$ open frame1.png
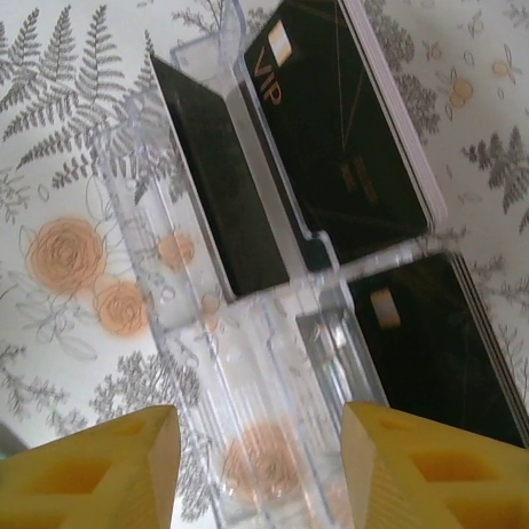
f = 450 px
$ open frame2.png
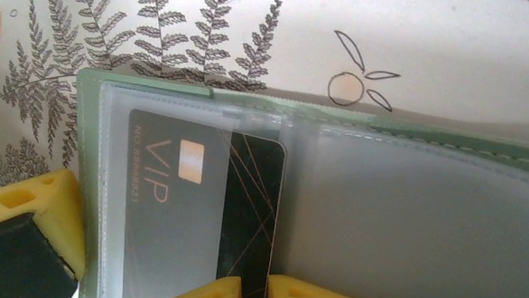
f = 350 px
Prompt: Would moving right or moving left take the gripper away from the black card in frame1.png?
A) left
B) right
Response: A) left

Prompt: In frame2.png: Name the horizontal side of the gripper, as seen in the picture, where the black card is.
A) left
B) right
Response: A) left

